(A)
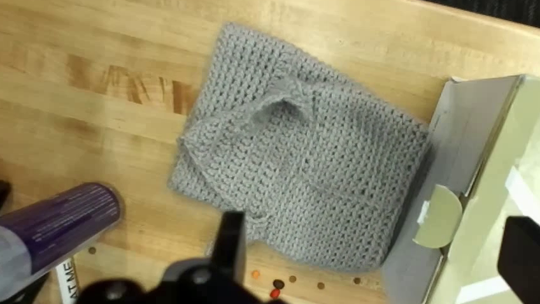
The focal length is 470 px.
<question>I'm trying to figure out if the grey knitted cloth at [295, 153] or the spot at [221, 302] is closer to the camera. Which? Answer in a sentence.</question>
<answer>It's the spot at [221, 302].</answer>
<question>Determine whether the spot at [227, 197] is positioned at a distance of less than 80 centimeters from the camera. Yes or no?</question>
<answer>yes</answer>
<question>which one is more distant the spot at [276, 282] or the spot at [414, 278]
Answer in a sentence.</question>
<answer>The spot at [276, 282] is further.</answer>
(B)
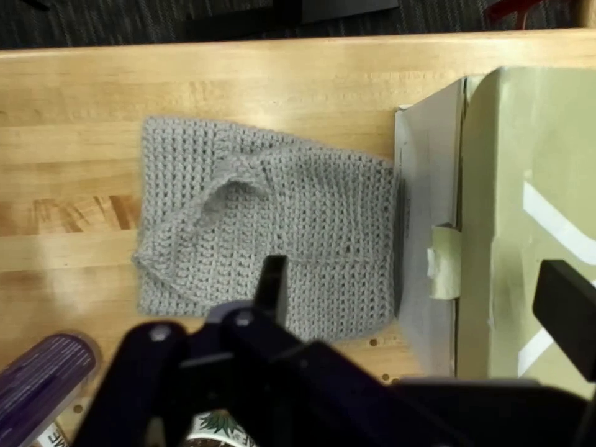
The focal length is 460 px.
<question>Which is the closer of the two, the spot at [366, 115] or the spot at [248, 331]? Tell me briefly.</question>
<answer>The spot at [248, 331], I think.</answer>
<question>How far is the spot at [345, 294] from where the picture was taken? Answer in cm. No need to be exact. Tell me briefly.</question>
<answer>Roughly 32 centimeters from the viewpoint.</answer>
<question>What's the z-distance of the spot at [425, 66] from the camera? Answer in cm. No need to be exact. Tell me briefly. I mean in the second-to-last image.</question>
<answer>36 centimeters or so.</answer>
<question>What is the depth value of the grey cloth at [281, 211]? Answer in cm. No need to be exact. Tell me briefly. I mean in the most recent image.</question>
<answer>32 centimeters from the camera.</answer>
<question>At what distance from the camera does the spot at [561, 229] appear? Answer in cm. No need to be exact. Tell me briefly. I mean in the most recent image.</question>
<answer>17 centimeters.</answer>
